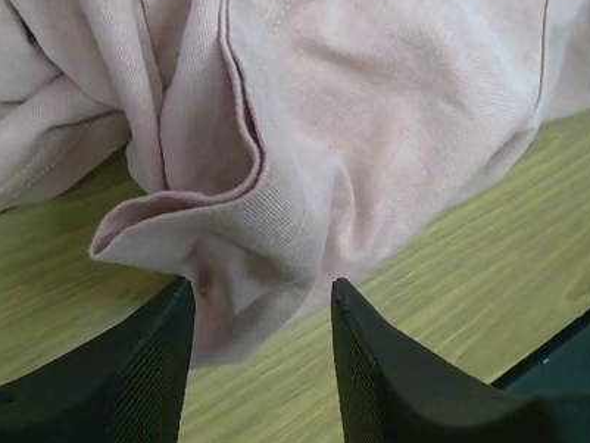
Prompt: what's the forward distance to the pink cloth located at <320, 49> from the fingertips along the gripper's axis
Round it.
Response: 0.07 m.

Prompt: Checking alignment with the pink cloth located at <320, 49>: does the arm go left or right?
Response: Right.

